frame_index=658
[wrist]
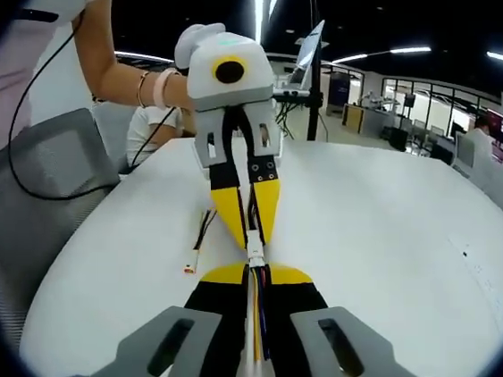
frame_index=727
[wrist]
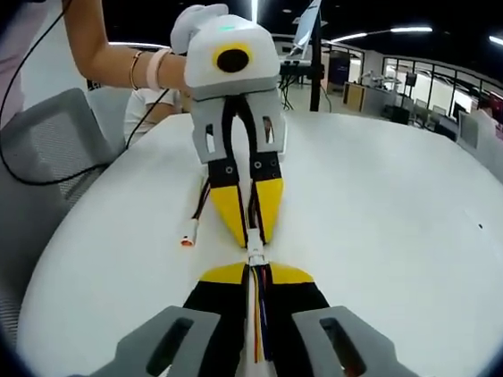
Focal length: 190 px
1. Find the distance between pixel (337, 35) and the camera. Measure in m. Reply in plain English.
About 3.863 metres.
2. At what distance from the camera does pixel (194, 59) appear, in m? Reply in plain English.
Around 0.102 metres.
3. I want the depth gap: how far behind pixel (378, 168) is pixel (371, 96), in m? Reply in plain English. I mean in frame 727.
Pixel (371, 96) sits 3.141 metres further back.
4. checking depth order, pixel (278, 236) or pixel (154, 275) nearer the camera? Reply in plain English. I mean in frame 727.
I'd say pixel (154, 275).
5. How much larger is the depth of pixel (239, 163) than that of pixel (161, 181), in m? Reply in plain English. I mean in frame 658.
Depth difference is 0.072 metres.
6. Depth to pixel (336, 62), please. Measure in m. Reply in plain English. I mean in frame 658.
4.634 metres, roughly.
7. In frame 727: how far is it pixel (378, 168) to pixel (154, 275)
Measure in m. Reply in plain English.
0.310 metres or so.
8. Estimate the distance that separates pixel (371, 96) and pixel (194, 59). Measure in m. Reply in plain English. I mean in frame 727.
4.818 metres
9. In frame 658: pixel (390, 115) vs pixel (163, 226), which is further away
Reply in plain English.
pixel (390, 115)
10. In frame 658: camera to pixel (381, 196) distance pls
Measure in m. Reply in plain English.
About 0.285 metres.
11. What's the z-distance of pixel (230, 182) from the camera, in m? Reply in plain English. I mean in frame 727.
Depth: 0.142 metres.
